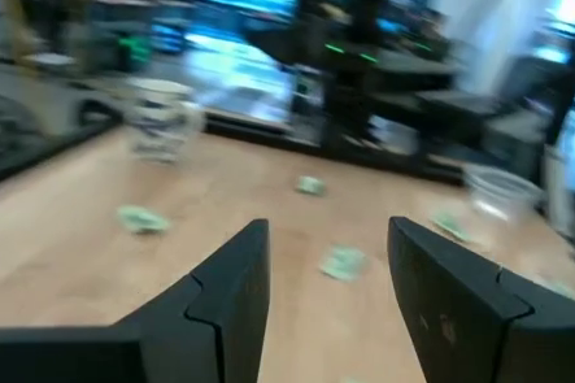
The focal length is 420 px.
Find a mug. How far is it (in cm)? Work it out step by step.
Position in the image: (164, 116)
Opposite edges: (161, 160), (169, 80)
Span in the image = sqrt((169 - 161)**2 + (160 - 80)**2) = 80 px
True span ~ 11.4 cm
Depth = focal length * true span / span in the image = 420 * 11.4 / 80 = 59.9 cm
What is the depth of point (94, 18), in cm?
396.9
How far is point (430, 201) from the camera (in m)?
0.66
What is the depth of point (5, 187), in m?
0.46
